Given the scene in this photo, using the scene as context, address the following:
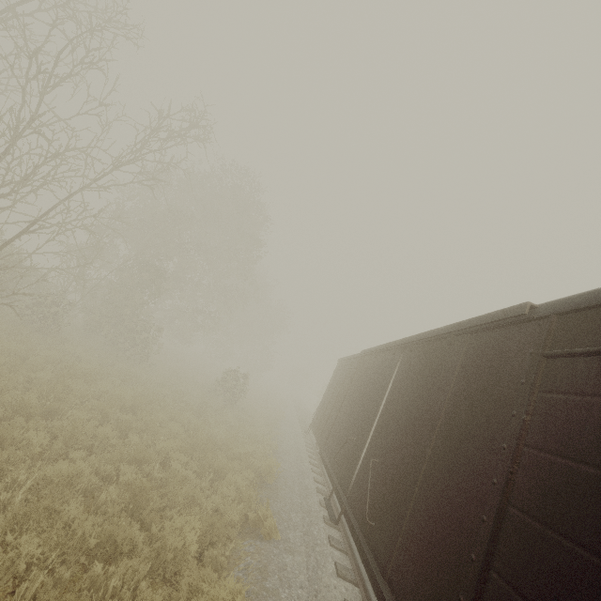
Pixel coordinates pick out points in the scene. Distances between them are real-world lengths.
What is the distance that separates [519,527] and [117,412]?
1033 cm

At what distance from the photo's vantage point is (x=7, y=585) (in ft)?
11.8

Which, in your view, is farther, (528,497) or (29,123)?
(29,123)

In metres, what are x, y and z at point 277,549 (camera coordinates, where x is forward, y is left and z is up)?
(5.89, 0.45, -4.89)

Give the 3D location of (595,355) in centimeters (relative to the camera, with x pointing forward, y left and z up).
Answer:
(243, -239, -44)

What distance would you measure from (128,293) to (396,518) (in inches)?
674

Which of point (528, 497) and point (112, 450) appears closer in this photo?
point (528, 497)

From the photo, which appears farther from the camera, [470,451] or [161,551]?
[161,551]

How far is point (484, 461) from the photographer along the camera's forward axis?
10.0 feet

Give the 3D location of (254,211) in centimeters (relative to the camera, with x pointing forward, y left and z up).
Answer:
(2558, 396, 755)

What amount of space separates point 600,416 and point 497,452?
1.03 m

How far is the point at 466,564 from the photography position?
8.87 ft

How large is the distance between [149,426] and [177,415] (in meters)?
2.26

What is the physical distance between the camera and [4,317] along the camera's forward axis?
12727 mm

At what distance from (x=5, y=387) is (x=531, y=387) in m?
10.3

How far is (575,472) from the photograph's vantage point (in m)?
2.18

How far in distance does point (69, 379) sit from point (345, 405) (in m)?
8.55

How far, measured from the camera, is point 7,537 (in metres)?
3.65

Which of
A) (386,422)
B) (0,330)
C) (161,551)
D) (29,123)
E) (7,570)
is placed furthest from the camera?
(0,330)

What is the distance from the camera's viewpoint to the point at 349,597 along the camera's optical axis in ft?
17.3

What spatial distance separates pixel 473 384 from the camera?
3812 millimetres

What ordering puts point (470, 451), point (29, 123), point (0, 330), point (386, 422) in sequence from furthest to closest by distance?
point (0, 330), point (29, 123), point (386, 422), point (470, 451)
